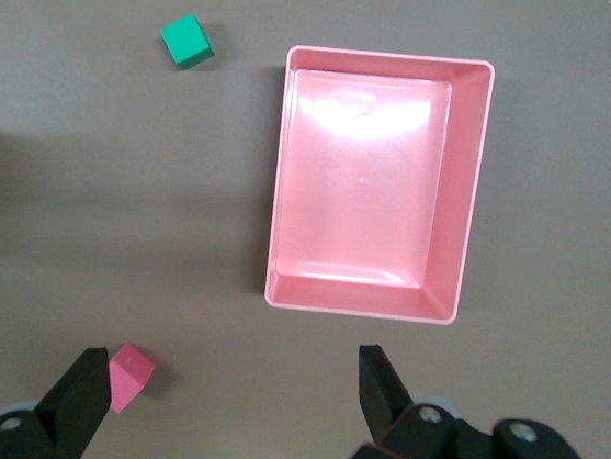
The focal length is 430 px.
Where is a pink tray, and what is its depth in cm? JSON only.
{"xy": [383, 134], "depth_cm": 60.1}
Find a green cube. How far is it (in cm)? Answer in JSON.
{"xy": [185, 38], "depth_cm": 55.2}
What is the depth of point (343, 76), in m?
0.59
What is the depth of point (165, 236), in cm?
64.8
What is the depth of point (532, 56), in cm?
56.7
